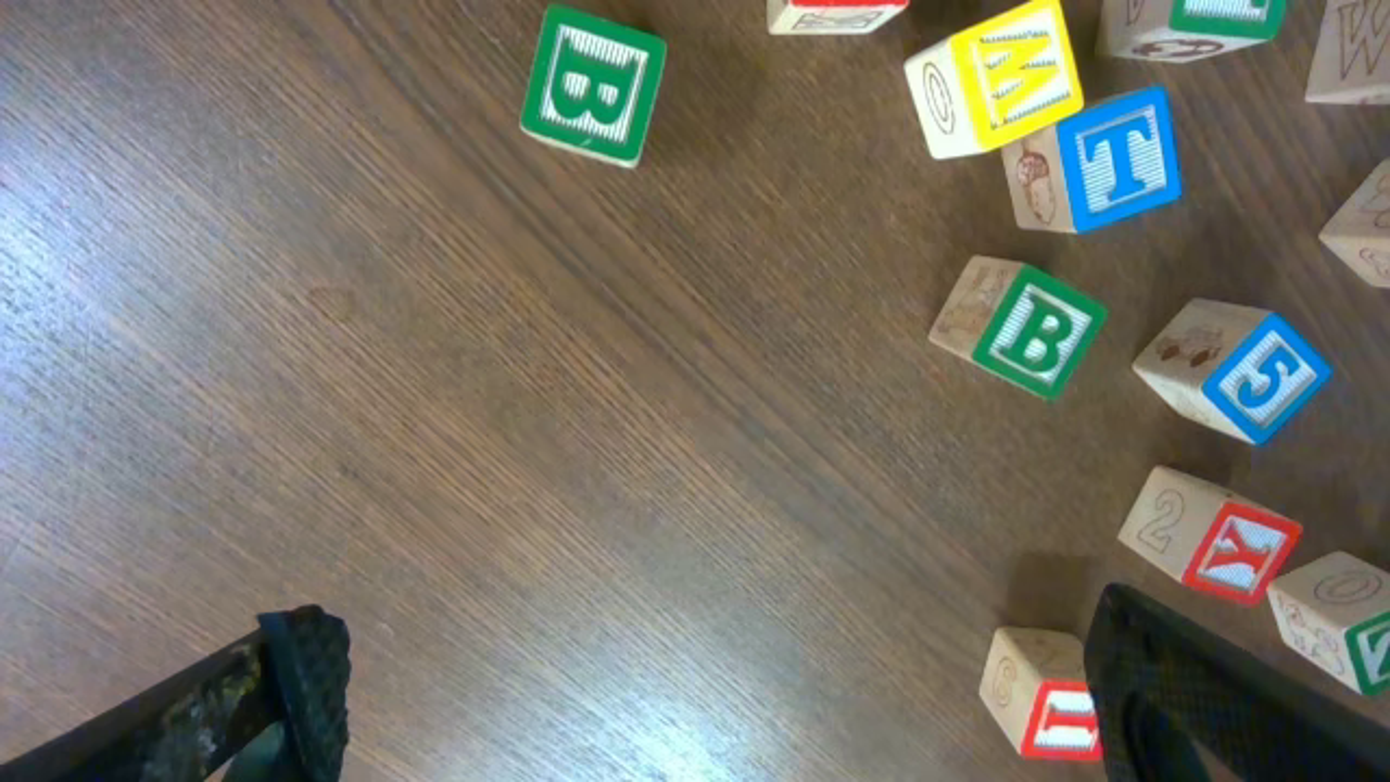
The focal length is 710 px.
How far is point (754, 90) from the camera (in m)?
0.203
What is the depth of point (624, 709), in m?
0.254
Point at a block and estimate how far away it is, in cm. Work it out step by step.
Location: (600, 61)
Opposite edges: (533, 70), (652, 102)
Size in pixels = √((652 - 533)² + (102 - 70)²) = 123 px
Physical size ≈ 3.0 cm
Distance = focal length · physical size / size in pixels = 710 · 3.0 / 123 = 17.3 cm
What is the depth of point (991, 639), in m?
0.258
